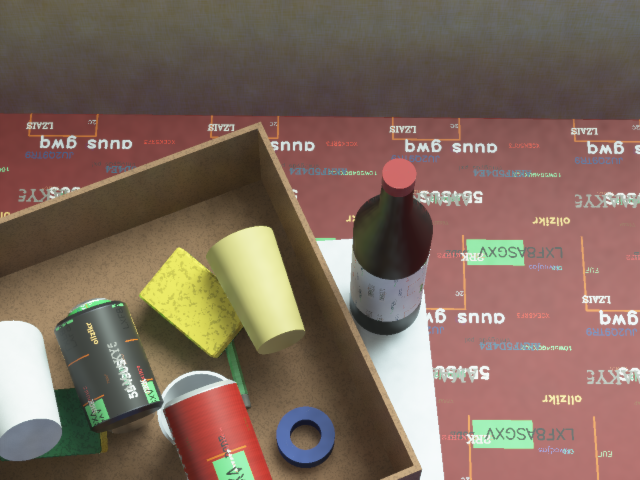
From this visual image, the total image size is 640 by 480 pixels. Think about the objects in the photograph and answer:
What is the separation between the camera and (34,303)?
5.200 ft

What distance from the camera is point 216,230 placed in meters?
1.621

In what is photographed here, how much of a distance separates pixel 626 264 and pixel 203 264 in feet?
1.493

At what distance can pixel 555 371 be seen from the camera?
5.113 feet

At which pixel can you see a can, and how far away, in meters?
(108, 366), 1.399 meters

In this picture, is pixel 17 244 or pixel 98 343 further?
pixel 17 244

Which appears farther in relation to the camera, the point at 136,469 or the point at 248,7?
the point at 248,7

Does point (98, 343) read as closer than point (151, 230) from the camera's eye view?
Yes

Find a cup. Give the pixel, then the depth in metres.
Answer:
[258,287], 1.472 metres

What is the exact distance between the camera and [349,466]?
1.512 metres

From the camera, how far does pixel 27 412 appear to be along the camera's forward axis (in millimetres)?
1370

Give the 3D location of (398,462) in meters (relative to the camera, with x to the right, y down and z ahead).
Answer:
(0.077, 0.219, 1.469)

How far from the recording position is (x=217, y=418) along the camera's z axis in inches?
54.06

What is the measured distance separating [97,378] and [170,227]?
269mm

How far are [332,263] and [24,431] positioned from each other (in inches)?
15.67

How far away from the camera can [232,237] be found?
1.486m

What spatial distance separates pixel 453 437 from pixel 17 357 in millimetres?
448

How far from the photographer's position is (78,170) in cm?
165.4

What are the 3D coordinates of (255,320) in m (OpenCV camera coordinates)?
(-0.063, 0.079, 1.468)
